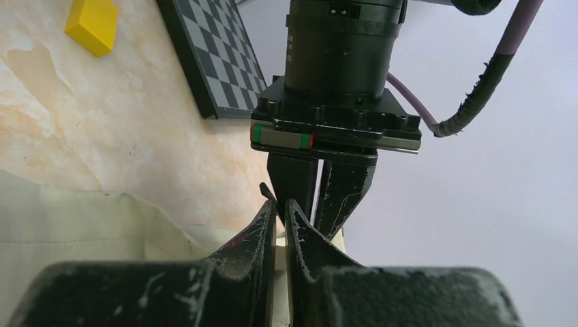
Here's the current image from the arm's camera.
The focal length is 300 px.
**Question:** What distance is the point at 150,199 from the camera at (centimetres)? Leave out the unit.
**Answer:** 20.6

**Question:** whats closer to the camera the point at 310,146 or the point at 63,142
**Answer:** point at 310,146

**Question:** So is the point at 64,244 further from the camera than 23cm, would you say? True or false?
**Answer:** false

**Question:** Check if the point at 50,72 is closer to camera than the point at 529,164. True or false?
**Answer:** true

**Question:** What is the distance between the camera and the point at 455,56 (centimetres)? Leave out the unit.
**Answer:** 55.7

